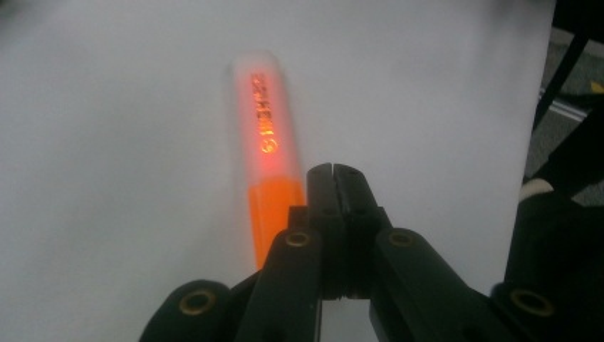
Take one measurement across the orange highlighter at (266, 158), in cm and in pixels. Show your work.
True span ≈ 2.2 cm
Endpoints: (245, 161), (296, 155)
Apparent span = √((296 - 245)² + (161 - 155)²) = 51 px
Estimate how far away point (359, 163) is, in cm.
15.2
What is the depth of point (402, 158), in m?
0.156
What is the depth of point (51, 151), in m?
0.138
